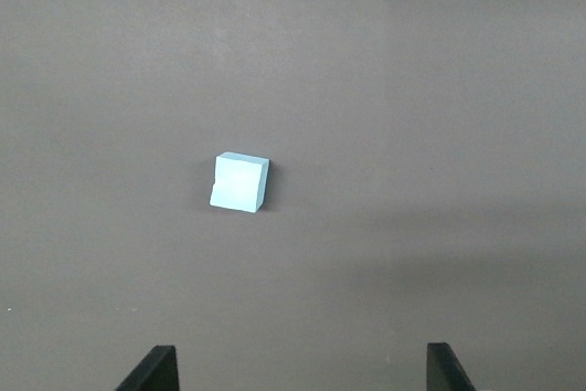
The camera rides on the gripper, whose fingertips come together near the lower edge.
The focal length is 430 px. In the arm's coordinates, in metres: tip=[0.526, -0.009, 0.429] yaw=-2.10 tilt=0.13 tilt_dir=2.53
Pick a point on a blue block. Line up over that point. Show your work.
Blue block: pixel (241, 175)
Spot straight below the gripper: (326, 186)
Offset right in the image: about -0.105 m
Offset up in the image: about 0.025 m
Image right, in the arm's axes = (cos(yaw), sin(yaw)) = (cos(-2.10), sin(-2.10)) = (-0.505, -0.863)
Image up, in the arm's axes = (-sin(yaw), cos(yaw)) = (0.863, -0.505)
Move = offset right * image right + offset up * image up = -0.105 * (-0.505, -0.863) + 0.025 * (0.863, -0.505) = (0.075, 0.078) m
Goal = tip + move = (0.526, -0.009) + (0.075, 0.078) = (0.601, 0.069) m
Length of the move = sqrt(0.075^2 + 0.078^2) = 0.108 m
Lined up before the move (within 0.02 m)? 0.108 >= 0.02, so no
